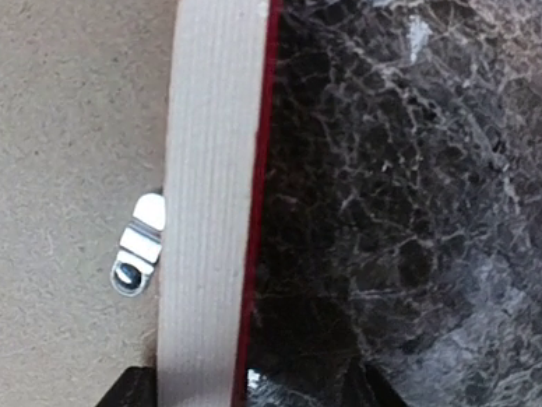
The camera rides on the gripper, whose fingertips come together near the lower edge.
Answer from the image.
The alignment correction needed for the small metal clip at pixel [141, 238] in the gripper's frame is 2.4 centimetres left and 2.5 centimetres up.
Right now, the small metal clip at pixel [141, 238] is 4.0 centimetres from the gripper tips.
